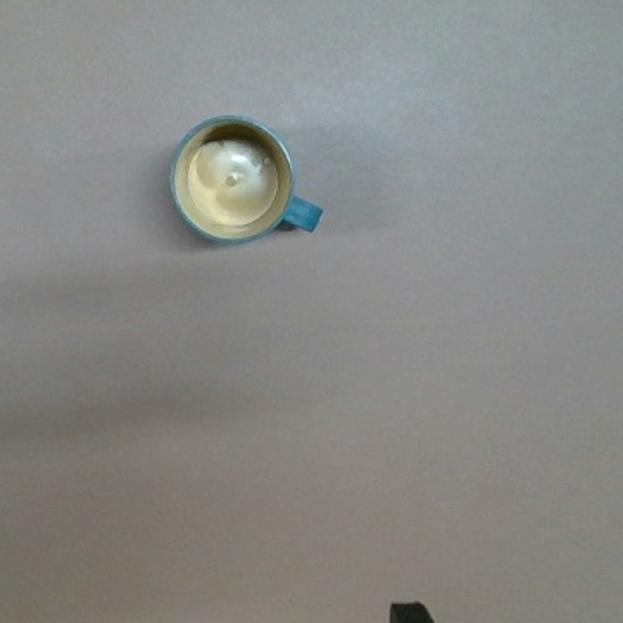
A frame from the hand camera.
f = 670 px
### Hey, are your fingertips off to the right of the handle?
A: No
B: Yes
A: No

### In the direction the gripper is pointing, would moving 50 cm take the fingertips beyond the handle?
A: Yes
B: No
A: Yes

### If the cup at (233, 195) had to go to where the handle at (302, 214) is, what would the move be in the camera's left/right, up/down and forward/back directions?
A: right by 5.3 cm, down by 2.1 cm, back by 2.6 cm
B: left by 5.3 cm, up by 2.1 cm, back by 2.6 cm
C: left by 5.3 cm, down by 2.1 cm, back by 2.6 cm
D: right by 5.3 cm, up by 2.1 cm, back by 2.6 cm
A: right by 5.3 cm, down by 2.1 cm, back by 2.6 cm

